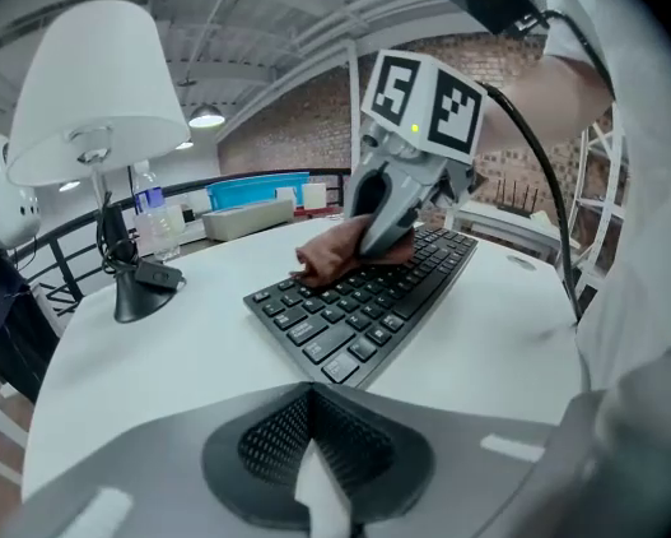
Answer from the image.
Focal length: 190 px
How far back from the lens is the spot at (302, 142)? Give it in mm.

~2712 mm

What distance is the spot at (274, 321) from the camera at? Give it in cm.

~14.0 cm

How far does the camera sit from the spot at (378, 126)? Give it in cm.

~15.8 cm

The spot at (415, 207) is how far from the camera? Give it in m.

~0.174 m

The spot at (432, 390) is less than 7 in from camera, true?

yes

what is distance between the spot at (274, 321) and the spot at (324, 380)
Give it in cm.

~6.2 cm

